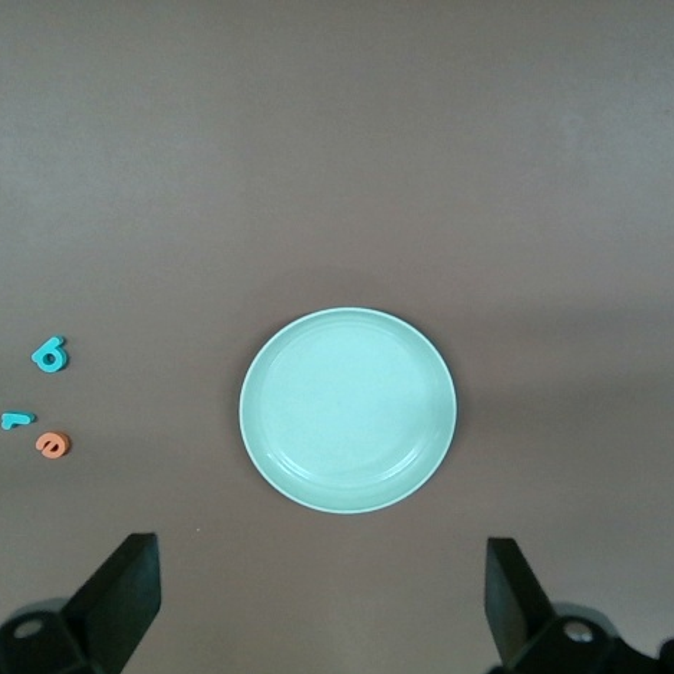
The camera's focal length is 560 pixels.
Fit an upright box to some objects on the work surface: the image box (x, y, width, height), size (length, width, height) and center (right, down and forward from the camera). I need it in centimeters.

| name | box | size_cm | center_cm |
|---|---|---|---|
| turquoise plate | [240, 308, 216, 205] | [19.5, 19.1, 1.9] | [1.0, 7.0, 52.3] |

